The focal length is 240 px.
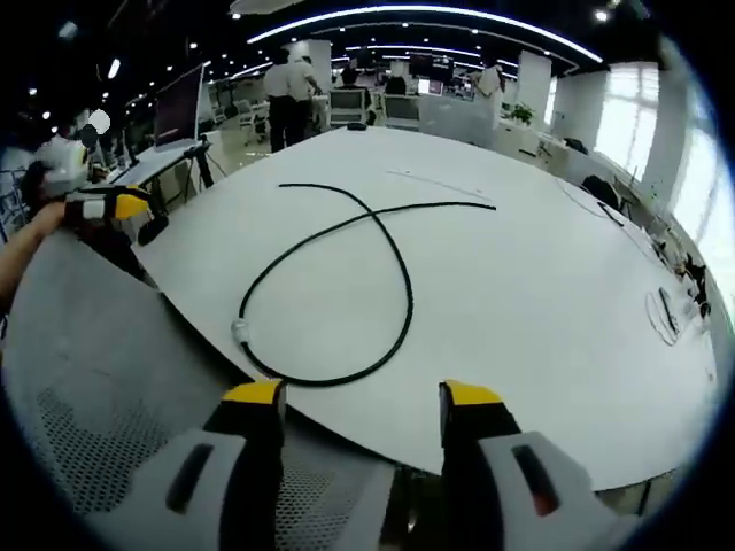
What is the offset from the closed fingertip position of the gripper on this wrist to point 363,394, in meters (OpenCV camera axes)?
(-0.008, 0.050, 0.091)

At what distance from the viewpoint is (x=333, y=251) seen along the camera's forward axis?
372 millimetres

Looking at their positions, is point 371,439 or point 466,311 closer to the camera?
point 371,439

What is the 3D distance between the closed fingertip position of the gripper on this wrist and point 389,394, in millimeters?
104

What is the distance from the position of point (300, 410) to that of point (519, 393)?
0.741ft

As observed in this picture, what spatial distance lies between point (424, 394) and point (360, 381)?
0.065m

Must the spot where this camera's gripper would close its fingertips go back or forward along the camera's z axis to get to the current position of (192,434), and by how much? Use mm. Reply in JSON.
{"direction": "back", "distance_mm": 76}

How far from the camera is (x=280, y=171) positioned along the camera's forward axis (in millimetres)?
667

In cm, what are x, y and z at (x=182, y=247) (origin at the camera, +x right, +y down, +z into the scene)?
(-40.5, -6.8, 41.4)

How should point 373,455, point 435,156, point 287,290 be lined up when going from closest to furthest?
1. point 373,455
2. point 287,290
3. point 435,156

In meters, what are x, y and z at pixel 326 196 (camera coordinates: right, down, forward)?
(-0.091, -0.182, 0.513)

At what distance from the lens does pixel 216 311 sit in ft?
0.958

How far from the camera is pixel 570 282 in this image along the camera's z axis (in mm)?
305

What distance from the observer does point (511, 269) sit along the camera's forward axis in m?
0.332

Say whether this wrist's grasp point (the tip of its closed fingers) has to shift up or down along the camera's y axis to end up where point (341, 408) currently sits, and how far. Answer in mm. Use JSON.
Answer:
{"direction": "down", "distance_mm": 61}

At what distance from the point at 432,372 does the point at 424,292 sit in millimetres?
111

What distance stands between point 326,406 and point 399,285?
17.8 cm

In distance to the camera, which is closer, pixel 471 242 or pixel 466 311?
pixel 466 311

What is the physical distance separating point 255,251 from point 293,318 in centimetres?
17.1

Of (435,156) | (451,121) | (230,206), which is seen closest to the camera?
(230,206)

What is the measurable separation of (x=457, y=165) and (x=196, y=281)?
74.8cm

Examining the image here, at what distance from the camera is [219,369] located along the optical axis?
23.4 centimetres

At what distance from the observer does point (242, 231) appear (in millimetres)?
434

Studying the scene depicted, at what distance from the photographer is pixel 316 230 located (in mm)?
418

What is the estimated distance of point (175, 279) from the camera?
0.342m

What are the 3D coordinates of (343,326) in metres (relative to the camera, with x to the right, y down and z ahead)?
(-0.027, 0.055, 0.274)

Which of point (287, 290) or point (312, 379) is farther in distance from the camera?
point (287, 290)
